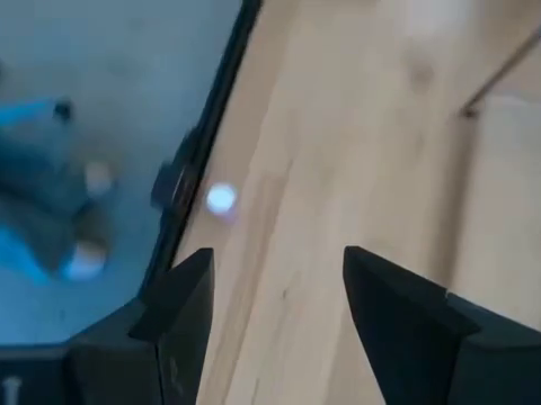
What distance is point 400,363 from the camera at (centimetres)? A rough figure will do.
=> Approx. 8 cm.
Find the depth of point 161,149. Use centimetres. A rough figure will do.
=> Approx. 126 cm.
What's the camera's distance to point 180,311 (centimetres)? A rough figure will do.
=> Approx. 7 cm.
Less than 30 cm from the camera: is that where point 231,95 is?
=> Nope.
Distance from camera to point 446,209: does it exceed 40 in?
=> Nope.
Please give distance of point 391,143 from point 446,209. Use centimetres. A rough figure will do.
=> Approx. 10 cm.
